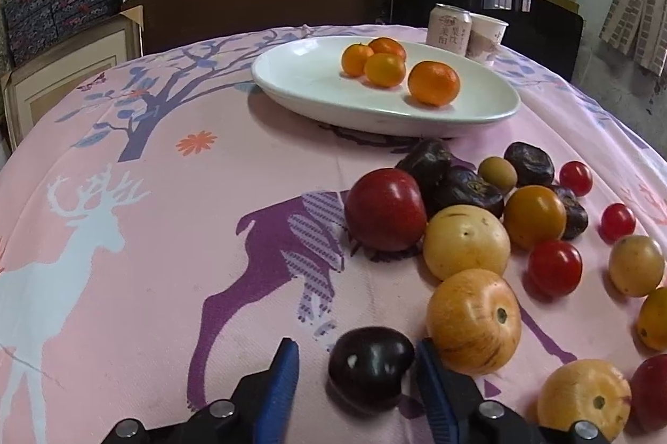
Q: i need the depth for the dark purple plum
Use centimetres.
A: 10.8 cm
Q: i need the depth for the yellow fruit
Use centimetres.
A: 10.9 cm
Q: gripper aperture needed for the dark purple plum (centimetres)?
A: 2.7 cm
